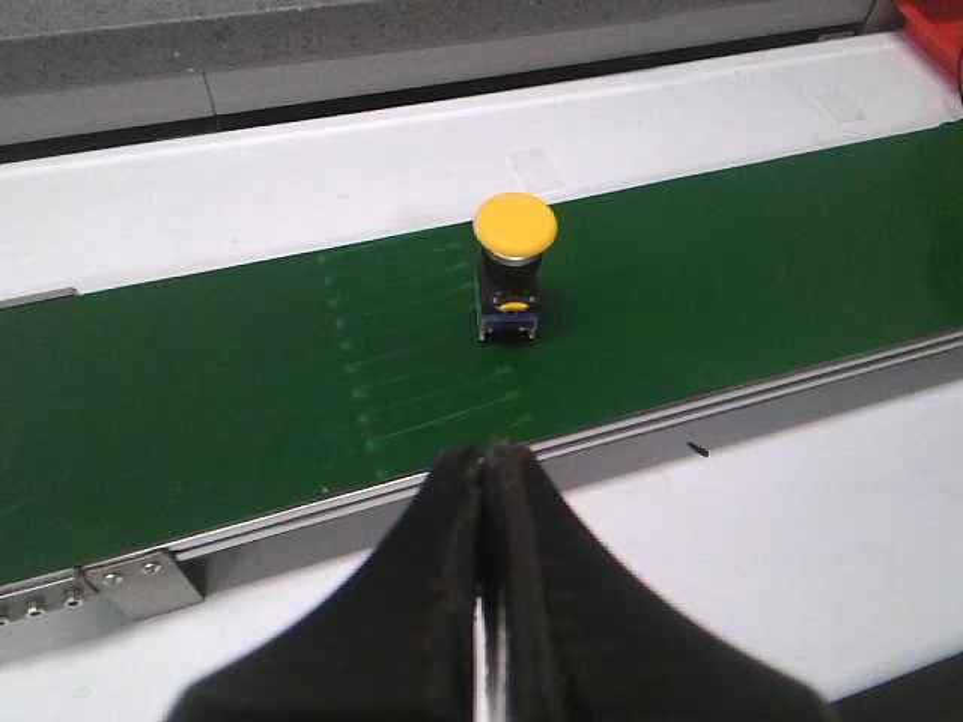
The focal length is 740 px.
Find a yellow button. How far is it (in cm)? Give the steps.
Location: (516, 226)
Edges: (474, 224), (557, 224)
Span in pixels = 557 − 474 = 83 px
Actual span ≈ 3.7 cm
Depth = focal length × actual span / span in pixels = 740 × 3.7 / 83 = 33.0 cm
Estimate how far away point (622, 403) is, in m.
0.366
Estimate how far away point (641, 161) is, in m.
0.580
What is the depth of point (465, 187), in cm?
55.2
